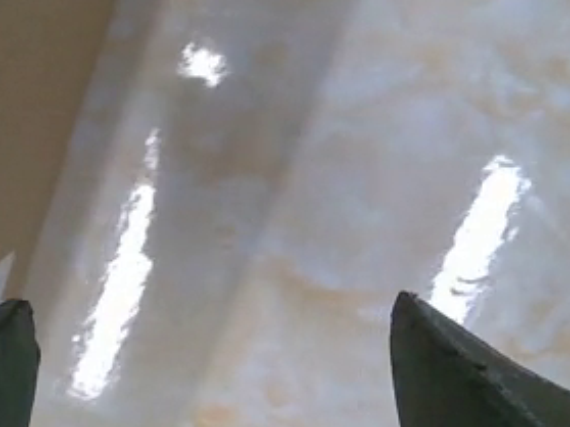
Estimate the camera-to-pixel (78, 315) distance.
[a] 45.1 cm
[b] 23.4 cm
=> [b]
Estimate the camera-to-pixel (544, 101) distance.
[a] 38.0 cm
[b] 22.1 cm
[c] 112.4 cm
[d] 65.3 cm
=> [b]
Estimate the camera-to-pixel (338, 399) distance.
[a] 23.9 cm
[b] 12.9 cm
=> [a]
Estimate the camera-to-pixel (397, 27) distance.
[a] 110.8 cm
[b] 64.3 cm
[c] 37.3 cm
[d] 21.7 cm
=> [d]
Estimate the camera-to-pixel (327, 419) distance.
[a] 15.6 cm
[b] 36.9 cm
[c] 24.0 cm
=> [c]
